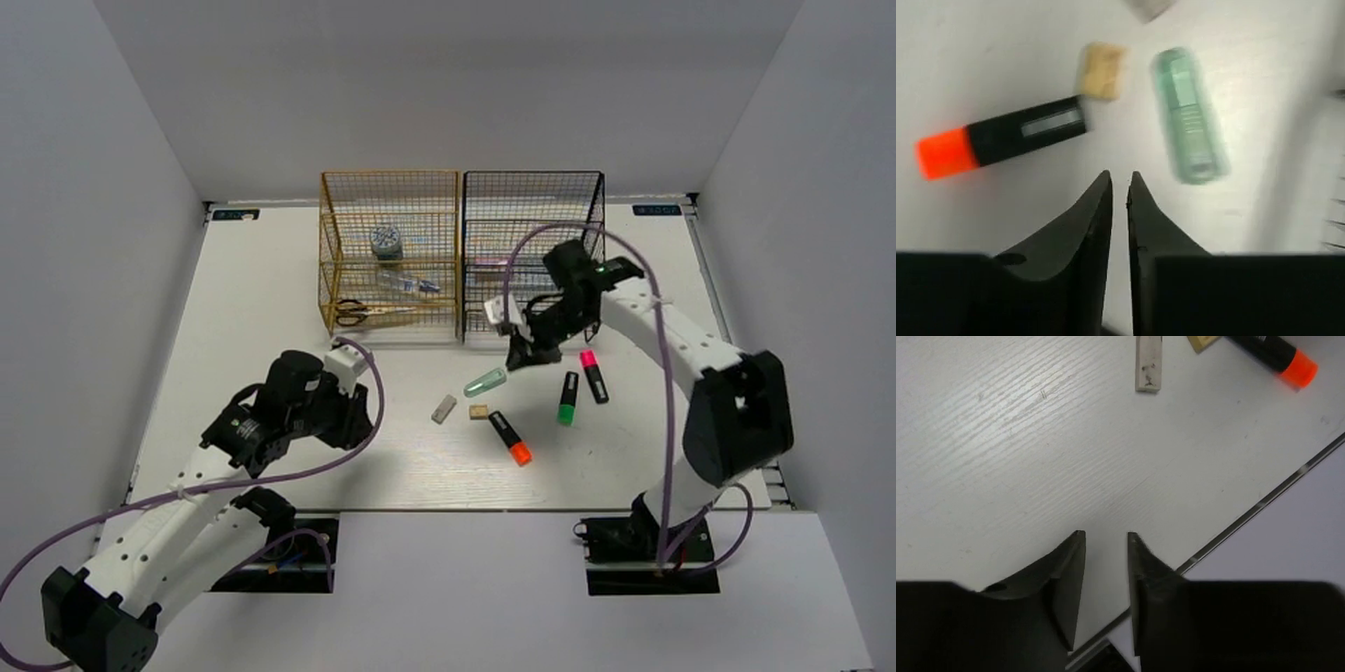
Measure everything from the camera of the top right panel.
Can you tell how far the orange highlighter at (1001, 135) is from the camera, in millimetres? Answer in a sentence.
From where the picture was taken, the orange highlighter at (1001, 135) is about 262 mm away.
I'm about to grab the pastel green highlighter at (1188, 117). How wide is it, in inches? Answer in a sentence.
A grasp on the pastel green highlighter at (1188, 117) requires a jaw opening of about 1.2 in.
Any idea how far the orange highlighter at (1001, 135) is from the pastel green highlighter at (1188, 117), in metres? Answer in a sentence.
The orange highlighter at (1001, 135) and the pastel green highlighter at (1188, 117) sit about 0.118 m from each other.
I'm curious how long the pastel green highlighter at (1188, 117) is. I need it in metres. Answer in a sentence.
The physical length of the pastel green highlighter at (1188, 117) comes to roughly 0.090 m.
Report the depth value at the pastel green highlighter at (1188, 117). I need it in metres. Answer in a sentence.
Looking through the camera, the pastel green highlighter at (1188, 117) is about 0.279 m away.
